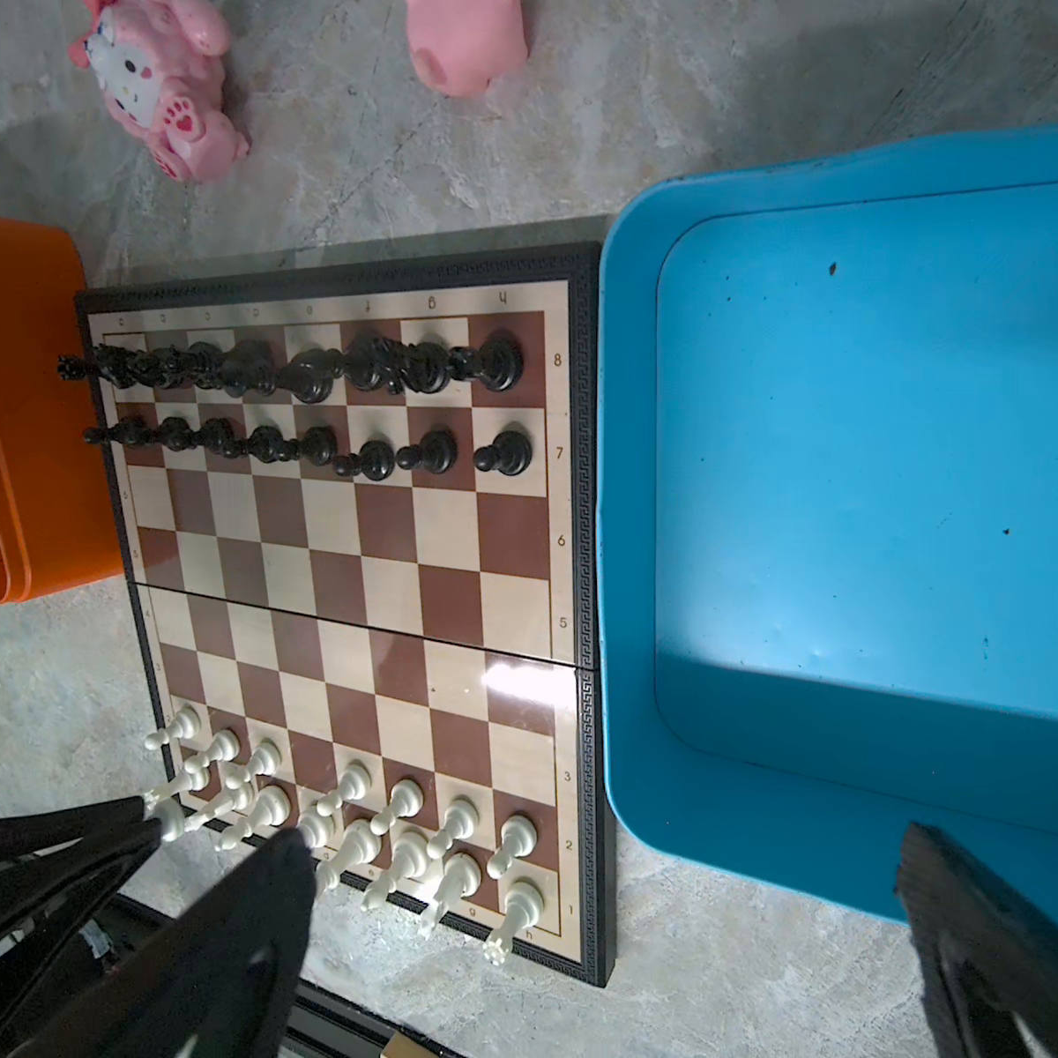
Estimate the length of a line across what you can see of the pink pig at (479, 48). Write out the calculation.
Real size ≈ 3.9 cm
Edge pixels: (409, 48), (527, 48)
Size in the image = 527 − 409 = 118 px
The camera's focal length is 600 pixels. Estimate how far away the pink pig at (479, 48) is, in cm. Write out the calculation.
Distance from the camera = focal length × real size ÷ size in the image = 600 × 3.9 ÷ 118 = 19.8 cm
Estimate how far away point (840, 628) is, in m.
0.206
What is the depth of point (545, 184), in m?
0.216
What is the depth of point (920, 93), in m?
0.171
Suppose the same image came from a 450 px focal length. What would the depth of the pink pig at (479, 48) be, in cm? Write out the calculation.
Distance from the camera = focal length × real size ÷ size in the image = 450 × 3.9 ÷ 118 = 14.9 cm
